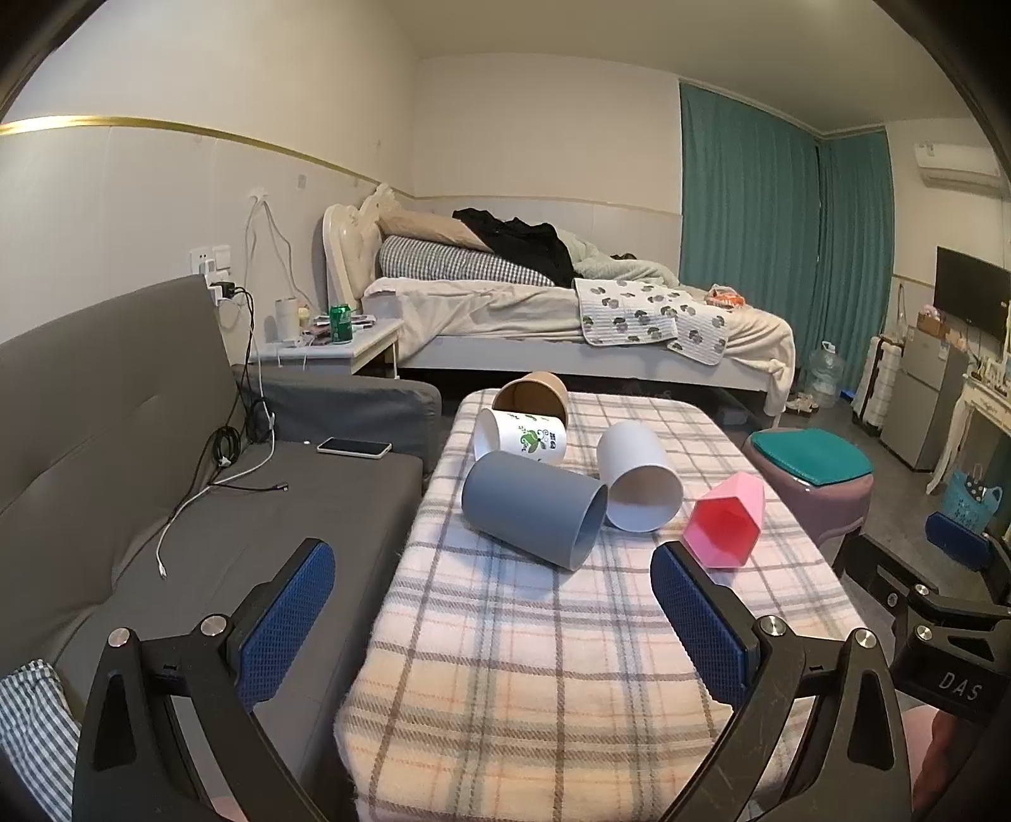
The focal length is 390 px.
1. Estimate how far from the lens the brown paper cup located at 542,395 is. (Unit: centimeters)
The brown paper cup located at 542,395 sits about 43.9 centimeters away.
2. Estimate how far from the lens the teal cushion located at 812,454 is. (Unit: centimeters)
The teal cushion located at 812,454 sits about 53.4 centimeters away.
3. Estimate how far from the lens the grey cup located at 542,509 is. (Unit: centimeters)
The grey cup located at 542,509 sits about 26.8 centimeters away.
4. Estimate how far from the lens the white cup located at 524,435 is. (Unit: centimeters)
The white cup located at 524,435 sits about 37.9 centimeters away.
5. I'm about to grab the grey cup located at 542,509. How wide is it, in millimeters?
It measures about 67 millimeters.
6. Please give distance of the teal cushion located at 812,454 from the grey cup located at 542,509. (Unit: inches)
Close to 24.3 inches.
